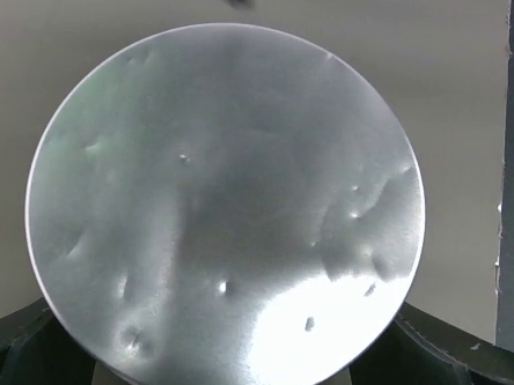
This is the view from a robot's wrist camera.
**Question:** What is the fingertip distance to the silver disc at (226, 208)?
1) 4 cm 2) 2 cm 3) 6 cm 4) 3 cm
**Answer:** 3) 6 cm

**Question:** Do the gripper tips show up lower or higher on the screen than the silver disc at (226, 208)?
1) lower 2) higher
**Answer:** 1) lower

